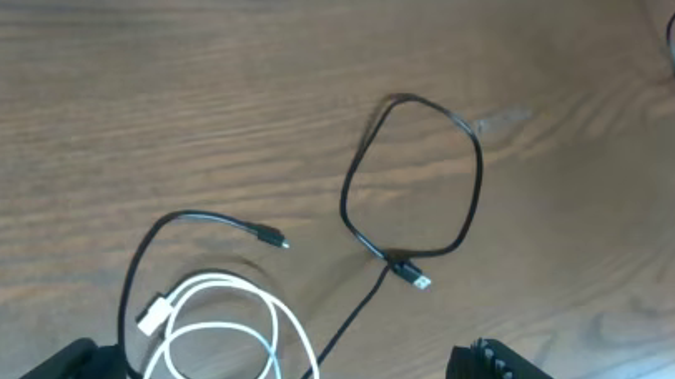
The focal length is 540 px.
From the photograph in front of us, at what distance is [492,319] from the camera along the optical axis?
0.532 metres

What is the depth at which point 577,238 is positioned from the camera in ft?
1.970

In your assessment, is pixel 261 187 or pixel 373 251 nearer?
pixel 261 187

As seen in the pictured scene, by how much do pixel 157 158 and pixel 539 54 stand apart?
44.3 centimetres

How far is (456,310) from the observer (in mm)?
515

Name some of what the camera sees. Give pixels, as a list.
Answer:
- black cord (413, 276)
- white cord (155, 319)

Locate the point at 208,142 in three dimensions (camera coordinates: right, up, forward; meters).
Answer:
(-0.105, 0.039, 0.433)

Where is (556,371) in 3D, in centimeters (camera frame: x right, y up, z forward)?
(21.4, -18.0, 55.5)

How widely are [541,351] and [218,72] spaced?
0.408 m

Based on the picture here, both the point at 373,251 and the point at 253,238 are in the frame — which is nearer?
the point at 253,238

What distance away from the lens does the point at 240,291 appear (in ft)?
1.396

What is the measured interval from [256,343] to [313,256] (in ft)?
0.277

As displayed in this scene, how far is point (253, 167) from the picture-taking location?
1.466 ft

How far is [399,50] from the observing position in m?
0.537

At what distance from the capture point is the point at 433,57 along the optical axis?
55.5cm

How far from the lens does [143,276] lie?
39.3cm

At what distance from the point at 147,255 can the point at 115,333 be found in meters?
0.060

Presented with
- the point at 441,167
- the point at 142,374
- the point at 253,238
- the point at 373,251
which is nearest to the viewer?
the point at 142,374
